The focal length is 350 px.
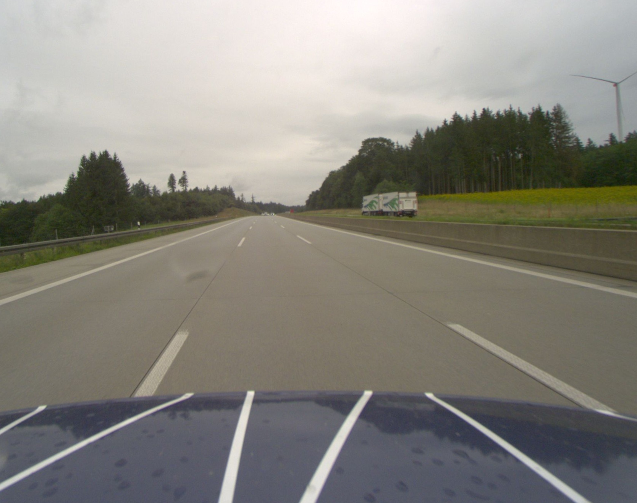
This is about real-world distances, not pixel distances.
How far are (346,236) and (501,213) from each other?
31153mm

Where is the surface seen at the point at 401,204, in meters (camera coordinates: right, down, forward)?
(10.71, -6.59, 50.64)

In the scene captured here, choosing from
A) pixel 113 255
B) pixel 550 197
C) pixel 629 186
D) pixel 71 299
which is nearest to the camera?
pixel 71 299

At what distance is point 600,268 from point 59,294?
12.0 meters

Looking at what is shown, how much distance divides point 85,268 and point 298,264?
705 centimetres

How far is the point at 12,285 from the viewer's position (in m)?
7.89

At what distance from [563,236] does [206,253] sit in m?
11.7

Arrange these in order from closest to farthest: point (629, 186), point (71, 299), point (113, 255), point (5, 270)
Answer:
point (71, 299) < point (5, 270) < point (113, 255) < point (629, 186)

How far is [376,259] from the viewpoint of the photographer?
39.7 ft

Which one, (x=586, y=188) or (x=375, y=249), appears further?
(x=586, y=188)

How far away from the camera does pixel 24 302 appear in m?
6.55

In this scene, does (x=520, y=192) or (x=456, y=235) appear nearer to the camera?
(x=456, y=235)

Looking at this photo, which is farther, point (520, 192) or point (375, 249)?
point (520, 192)

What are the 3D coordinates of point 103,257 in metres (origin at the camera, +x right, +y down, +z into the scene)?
(-9.28, 0.30, 13.50)

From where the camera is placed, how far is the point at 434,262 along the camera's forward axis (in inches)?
445

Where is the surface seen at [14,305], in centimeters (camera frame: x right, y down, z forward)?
(-631, 117, 626)

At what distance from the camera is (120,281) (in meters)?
8.46

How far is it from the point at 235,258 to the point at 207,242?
7973 mm

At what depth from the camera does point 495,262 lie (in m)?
11.3

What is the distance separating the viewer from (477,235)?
43.5 feet

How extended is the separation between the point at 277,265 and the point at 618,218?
28.2 m

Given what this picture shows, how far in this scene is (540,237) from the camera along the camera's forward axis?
10.6 m

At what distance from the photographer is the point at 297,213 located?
7388 cm
